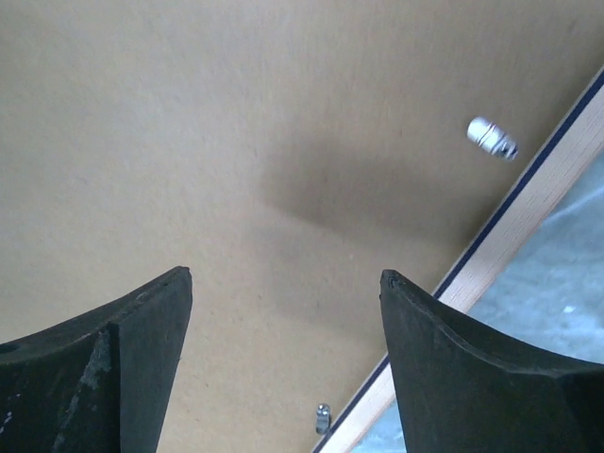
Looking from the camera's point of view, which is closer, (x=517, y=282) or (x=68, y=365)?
(x=68, y=365)

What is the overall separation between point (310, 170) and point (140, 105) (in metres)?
0.08

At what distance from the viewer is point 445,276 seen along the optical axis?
192 millimetres

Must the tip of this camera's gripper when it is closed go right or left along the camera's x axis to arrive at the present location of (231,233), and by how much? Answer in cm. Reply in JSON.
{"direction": "left", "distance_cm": 2.8}

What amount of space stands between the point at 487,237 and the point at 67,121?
0.20 m

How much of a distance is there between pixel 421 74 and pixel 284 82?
0.177ft

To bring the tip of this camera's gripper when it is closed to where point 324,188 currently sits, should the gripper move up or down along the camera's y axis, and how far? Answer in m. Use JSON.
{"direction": "up", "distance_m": 0.035}

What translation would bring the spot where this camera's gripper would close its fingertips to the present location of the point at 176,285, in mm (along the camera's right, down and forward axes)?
(-33, 1, -21)

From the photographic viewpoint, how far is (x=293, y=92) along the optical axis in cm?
16.7

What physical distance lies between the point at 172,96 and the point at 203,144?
2.4cm

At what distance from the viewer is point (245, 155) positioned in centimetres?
18.1

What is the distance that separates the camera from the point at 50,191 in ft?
0.67

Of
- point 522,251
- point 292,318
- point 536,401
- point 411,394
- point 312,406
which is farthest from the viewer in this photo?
point 312,406

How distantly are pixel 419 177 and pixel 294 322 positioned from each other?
0.10 m

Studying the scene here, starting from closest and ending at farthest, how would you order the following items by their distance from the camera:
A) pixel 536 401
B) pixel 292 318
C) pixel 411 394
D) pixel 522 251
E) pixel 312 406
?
pixel 536 401 → pixel 411 394 → pixel 522 251 → pixel 292 318 → pixel 312 406

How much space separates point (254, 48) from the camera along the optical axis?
16.1 centimetres

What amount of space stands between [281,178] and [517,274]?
0.12m

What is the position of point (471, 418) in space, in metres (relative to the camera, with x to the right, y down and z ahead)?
(0.029, 0.032, 0.069)

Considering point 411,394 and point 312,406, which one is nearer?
point 411,394

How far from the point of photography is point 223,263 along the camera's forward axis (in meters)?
0.21

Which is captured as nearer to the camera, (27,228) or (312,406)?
(27,228)

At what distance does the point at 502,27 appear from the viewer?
147mm

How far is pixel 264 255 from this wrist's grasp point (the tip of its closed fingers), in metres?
0.06

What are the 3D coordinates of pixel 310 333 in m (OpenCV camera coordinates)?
(0.005, 0.058, 0.221)

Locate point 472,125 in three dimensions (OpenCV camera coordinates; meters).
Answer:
(0.067, -0.040, 0.162)

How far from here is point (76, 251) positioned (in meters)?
0.22

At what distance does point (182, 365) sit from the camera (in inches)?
9.81
